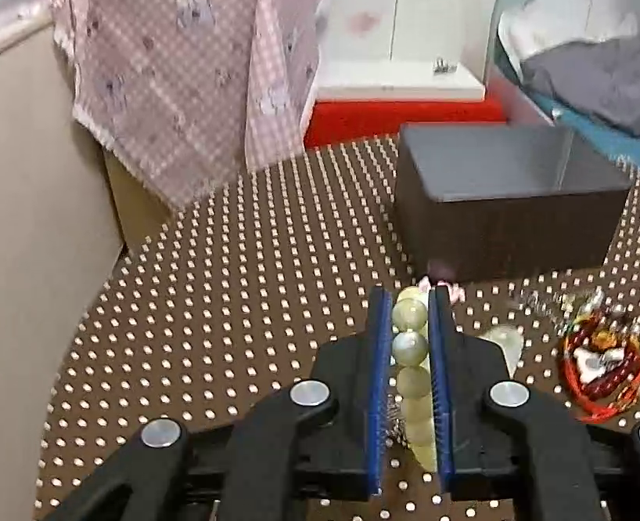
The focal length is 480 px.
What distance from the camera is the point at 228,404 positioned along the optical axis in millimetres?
237

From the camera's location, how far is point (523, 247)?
285 mm

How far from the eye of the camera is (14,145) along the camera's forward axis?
752 millimetres

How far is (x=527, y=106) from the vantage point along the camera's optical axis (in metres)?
1.355

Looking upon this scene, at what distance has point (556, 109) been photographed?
122.7 cm

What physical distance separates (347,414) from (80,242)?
1133 mm

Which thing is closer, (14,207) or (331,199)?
(331,199)

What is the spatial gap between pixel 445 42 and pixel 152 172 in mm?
1170

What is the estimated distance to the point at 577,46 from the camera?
1338 millimetres

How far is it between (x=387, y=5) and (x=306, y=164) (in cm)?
139.2

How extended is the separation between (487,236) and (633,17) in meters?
1.922

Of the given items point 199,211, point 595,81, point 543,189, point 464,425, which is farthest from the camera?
point 595,81

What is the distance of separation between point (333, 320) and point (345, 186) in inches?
5.77

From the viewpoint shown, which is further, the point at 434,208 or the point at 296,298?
the point at 296,298

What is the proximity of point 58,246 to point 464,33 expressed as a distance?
1.513 meters

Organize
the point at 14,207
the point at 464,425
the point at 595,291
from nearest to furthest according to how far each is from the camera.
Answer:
1. the point at 464,425
2. the point at 595,291
3. the point at 14,207

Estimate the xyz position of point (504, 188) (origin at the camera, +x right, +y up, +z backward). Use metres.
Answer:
(0.106, 0.040, -0.262)

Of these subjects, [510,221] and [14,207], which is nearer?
[510,221]

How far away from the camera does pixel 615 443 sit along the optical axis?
6.5 cm

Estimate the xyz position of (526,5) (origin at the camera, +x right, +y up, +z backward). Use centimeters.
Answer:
(73.6, 92.3, -147.2)

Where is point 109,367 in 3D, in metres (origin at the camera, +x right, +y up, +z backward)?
(-0.121, -0.064, -0.253)

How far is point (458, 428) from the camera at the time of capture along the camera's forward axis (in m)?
0.072

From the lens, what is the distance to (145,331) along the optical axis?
0.274m
